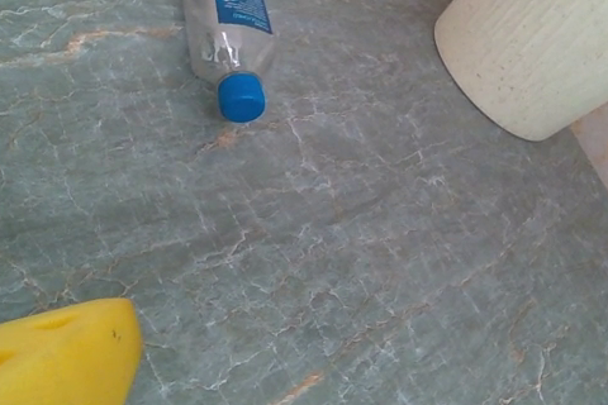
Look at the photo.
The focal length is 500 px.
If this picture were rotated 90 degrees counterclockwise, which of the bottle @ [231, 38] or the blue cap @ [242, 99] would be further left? the bottle
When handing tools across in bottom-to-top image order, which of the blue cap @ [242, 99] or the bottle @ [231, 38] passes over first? the blue cap
